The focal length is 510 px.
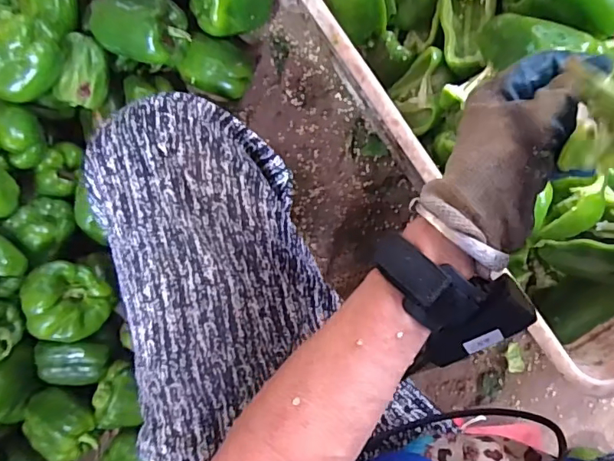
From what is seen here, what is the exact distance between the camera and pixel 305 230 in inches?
29.81

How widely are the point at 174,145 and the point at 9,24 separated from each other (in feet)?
1.353

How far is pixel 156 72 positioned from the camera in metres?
0.786

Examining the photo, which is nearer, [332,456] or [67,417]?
[332,456]

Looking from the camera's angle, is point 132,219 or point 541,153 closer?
point 541,153

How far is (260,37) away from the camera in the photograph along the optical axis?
778 millimetres

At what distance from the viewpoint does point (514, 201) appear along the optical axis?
0.859ft

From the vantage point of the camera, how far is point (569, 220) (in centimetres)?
40.4

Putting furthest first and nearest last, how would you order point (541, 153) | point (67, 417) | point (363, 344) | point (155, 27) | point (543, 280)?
point (67, 417) → point (155, 27) → point (543, 280) → point (363, 344) → point (541, 153)

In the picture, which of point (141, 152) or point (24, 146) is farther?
point (24, 146)

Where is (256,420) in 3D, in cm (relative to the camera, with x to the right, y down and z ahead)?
(-2.8, 10.9, 29.6)

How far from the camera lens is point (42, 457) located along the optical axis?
2.466 ft

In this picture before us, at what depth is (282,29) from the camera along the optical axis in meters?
0.773

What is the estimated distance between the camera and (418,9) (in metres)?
0.562

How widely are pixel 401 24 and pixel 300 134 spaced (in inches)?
9.42

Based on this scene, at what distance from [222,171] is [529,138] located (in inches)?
9.20

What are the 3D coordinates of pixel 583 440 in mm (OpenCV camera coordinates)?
(380, 289, 664)

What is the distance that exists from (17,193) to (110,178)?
1.270 feet

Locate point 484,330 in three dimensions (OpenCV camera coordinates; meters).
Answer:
(0.111, 0.062, 0.307)

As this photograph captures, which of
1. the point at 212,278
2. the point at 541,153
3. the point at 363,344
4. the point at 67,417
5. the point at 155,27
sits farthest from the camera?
the point at 67,417

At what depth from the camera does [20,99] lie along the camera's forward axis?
27.61 inches

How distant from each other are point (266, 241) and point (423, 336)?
166mm

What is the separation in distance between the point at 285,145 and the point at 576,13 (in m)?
0.433
